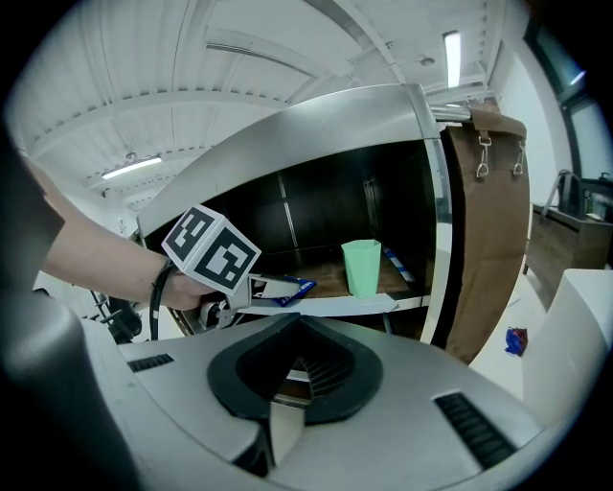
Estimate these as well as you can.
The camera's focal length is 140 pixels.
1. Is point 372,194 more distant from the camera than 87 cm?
No.
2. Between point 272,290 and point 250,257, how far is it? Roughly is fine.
About 8 cm, straight-line.
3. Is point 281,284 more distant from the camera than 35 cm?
No.
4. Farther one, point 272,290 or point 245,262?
Point 272,290, I'd say.
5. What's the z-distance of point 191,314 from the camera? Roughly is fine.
Roughly 16 cm.
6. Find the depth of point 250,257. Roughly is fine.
Its depth is about 16 cm.
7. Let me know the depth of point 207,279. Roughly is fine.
The camera is 12 cm from point 207,279.
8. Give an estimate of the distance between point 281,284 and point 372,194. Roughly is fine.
About 50 cm apart.
